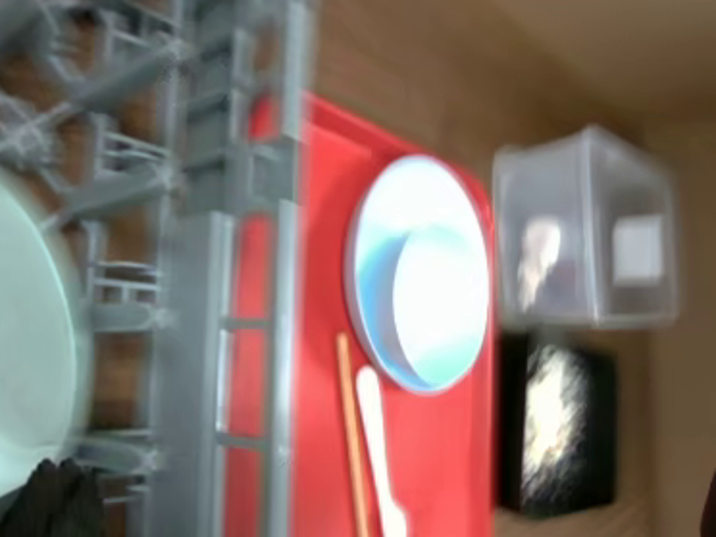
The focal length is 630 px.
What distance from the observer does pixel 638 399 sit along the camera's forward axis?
865 mm

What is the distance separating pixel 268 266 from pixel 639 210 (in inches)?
26.55

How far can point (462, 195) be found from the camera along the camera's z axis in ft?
1.735

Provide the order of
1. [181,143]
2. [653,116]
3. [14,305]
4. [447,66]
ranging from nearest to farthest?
1. [14,305]
2. [181,143]
3. [447,66]
4. [653,116]

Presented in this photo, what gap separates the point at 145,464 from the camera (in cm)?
30.4

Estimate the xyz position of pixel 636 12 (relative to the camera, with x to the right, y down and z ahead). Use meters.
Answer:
(0.307, -0.283, 0.669)

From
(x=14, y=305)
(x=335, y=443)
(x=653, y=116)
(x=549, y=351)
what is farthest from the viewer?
(x=653, y=116)

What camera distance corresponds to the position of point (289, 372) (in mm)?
267

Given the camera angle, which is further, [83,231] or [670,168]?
[670,168]

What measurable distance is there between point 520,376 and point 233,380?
1.245 ft

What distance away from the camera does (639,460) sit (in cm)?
85.6

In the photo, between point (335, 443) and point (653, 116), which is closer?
point (335, 443)

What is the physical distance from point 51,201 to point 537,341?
19.23 inches

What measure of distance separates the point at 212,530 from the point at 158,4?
26.0 centimetres

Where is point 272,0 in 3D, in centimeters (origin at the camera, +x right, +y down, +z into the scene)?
(-4.0, -12.6, 29.9)

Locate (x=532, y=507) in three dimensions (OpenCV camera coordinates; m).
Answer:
(0.174, 0.238, 0.606)

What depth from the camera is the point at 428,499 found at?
0.490m

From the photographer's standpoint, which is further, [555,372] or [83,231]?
[555,372]

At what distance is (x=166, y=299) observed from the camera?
0.318 meters

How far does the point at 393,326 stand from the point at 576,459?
36.8 cm

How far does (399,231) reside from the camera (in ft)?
1.578

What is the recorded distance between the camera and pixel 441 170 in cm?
50.0

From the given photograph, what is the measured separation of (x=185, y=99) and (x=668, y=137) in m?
0.919
